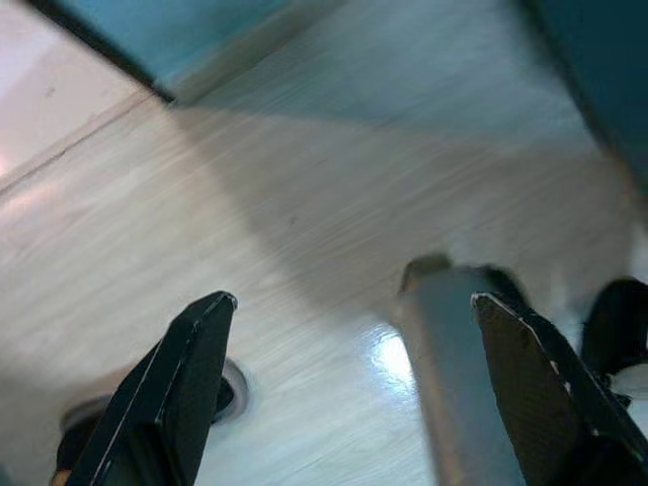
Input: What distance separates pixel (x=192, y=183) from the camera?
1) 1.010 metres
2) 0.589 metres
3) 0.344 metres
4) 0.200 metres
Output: 2
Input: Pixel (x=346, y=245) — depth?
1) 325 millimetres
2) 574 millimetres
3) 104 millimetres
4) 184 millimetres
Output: 2
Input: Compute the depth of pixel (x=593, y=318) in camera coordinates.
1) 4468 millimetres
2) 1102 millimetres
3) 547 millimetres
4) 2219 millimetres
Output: 3
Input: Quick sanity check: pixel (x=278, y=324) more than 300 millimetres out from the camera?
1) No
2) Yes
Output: 2
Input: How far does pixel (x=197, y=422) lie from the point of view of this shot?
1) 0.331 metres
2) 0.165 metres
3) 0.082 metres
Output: 3
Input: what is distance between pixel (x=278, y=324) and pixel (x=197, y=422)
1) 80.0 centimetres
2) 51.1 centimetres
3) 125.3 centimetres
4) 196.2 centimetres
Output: 2
